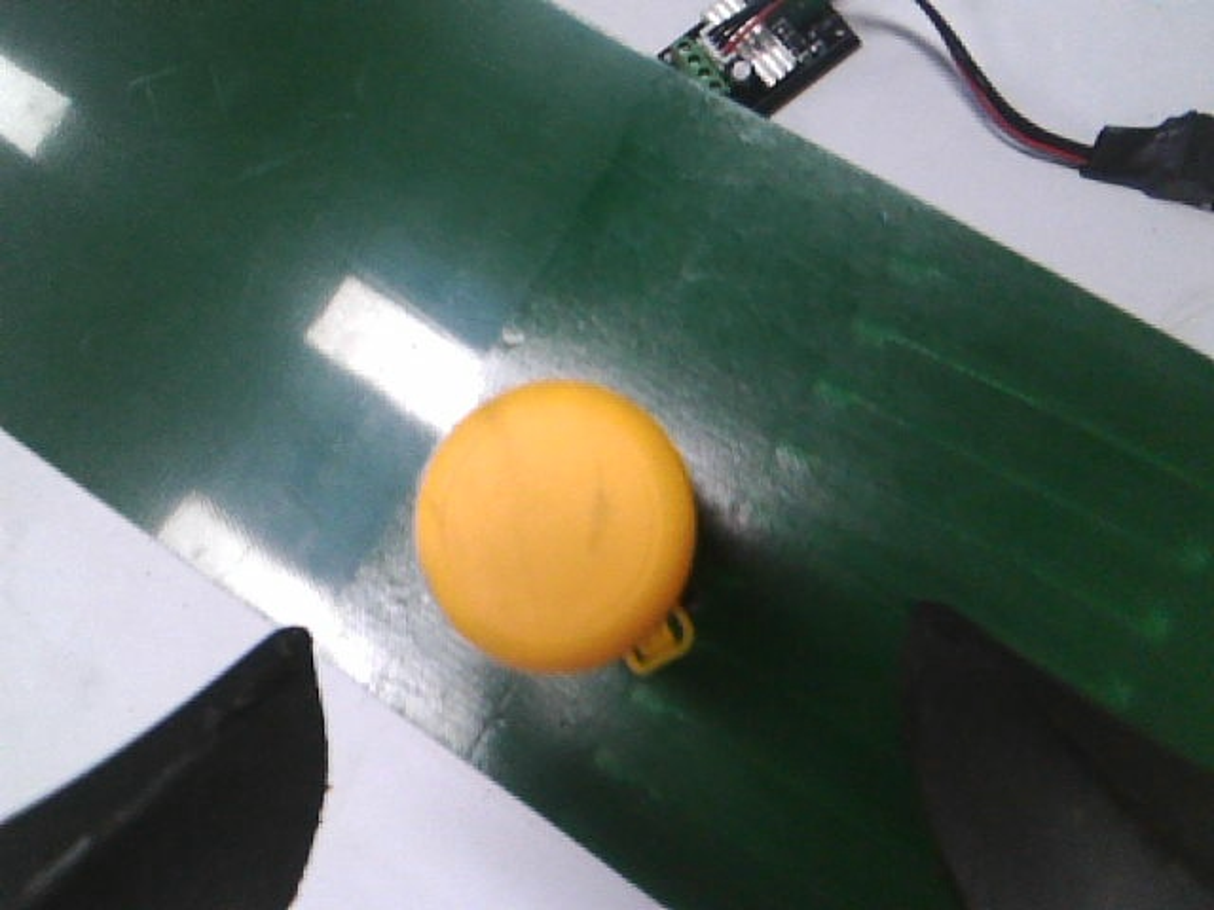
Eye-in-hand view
Q: will need to grip the yellow button, how wide is it
A: 3.9 centimeters
